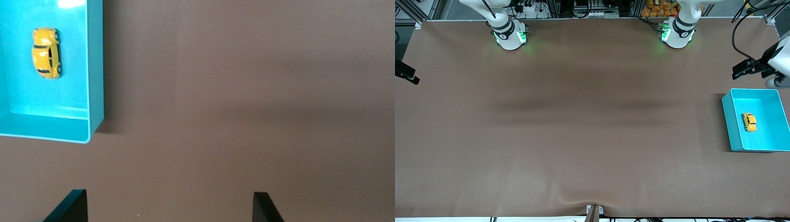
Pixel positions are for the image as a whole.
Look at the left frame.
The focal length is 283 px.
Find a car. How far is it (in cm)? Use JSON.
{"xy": [47, 53], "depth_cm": 56.5}
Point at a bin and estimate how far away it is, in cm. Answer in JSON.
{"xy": [97, 55], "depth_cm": 55.2}
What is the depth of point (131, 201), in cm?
68.1
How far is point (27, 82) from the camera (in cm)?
62.1
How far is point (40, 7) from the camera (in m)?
0.58
